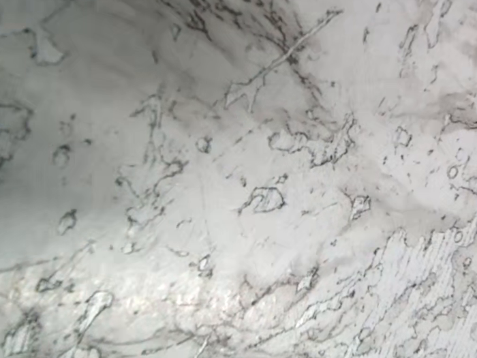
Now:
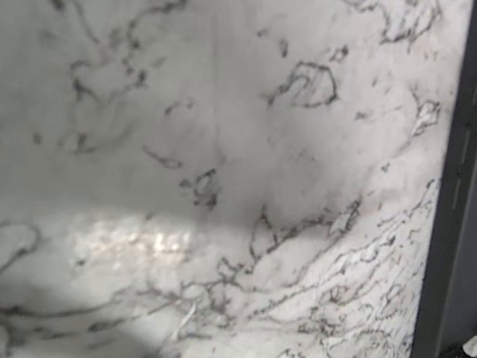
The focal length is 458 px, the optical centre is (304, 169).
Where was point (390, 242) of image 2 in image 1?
[351, 295]
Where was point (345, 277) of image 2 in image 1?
[317, 321]
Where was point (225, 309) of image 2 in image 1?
[227, 343]
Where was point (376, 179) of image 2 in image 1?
[327, 251]
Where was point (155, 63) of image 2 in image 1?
[168, 202]
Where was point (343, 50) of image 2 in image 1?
[284, 176]
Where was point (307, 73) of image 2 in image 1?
[261, 193]
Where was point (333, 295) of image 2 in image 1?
[310, 335]
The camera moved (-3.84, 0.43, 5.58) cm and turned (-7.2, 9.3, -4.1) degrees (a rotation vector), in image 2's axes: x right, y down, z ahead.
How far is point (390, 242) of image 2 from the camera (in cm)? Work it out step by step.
Match in image 1: (351, 295)
Lens distortion: small, but non-square pixels can throw off triangulation
Estimated depth ≈ 13.1 cm
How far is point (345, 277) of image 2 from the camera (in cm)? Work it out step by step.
Match in image 1: (317, 321)
Lens distortion: small, but non-square pixels can throw off triangulation
Estimated depth ≈ 12.5 cm
